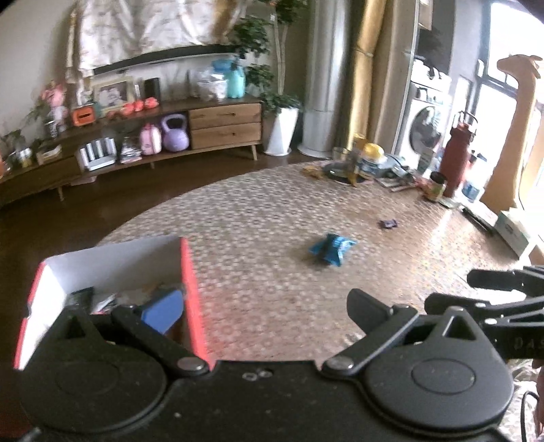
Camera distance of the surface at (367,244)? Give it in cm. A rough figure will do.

53 cm

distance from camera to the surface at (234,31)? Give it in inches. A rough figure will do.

52 in

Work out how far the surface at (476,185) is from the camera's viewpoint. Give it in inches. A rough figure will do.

24 in

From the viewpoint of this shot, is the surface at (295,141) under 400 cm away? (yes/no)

yes

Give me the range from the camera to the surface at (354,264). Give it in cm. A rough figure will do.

48 cm

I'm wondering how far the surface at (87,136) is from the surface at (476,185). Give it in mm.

2168 mm

